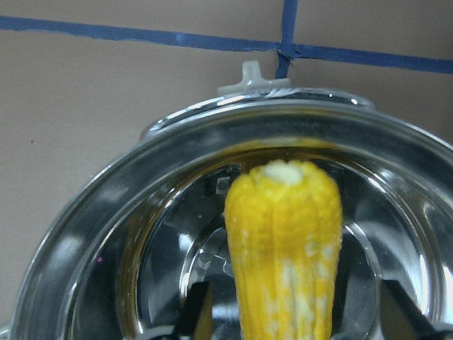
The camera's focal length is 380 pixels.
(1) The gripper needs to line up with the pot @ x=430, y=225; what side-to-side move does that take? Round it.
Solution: 8cm to the right
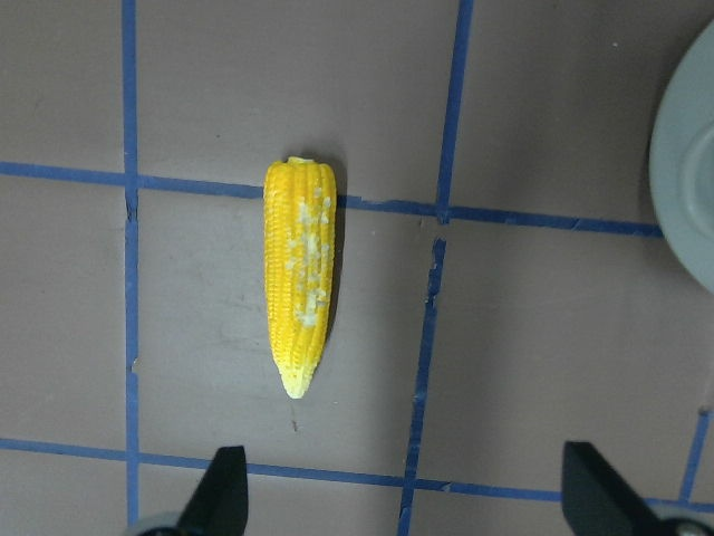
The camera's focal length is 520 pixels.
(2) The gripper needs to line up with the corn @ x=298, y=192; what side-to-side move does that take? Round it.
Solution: 6cm to the left
